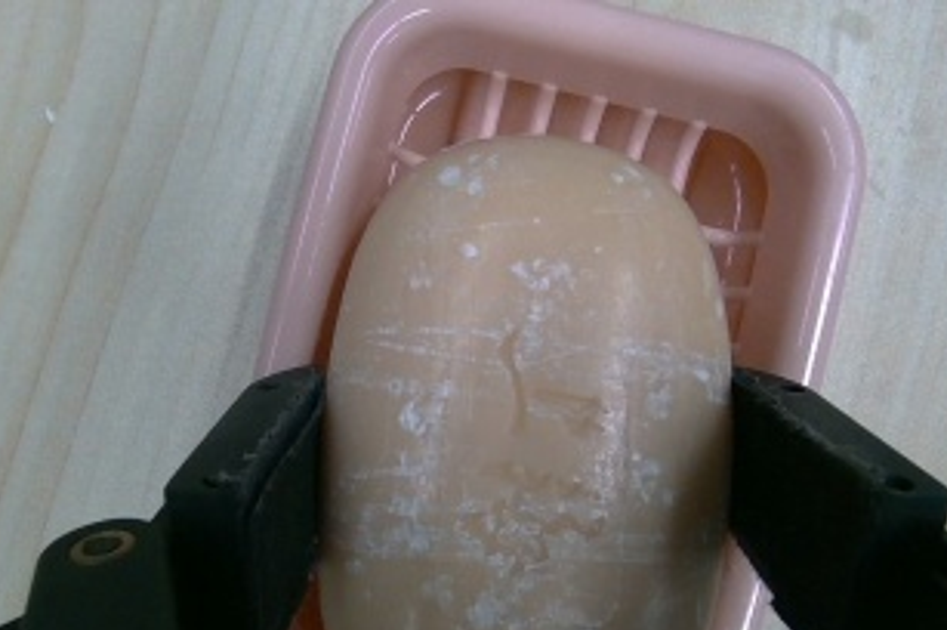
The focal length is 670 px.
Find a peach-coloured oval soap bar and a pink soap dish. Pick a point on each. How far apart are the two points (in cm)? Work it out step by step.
Peach-coloured oval soap bar: pixel (529, 421), depth ≈ 7.8 cm
Pink soap dish: pixel (461, 69), depth ≈ 12.4 cm
Offset across the image ≈ 6.2 cm
Depth offset = 12.4 − 7.8 = 4.6 cm
Total distance = √(offset across the image² + depth offset²) = √(6.2² + 4.6²) = 7.7 cm
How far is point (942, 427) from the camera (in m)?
0.136
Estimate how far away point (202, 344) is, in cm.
13.5
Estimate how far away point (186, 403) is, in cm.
13.6
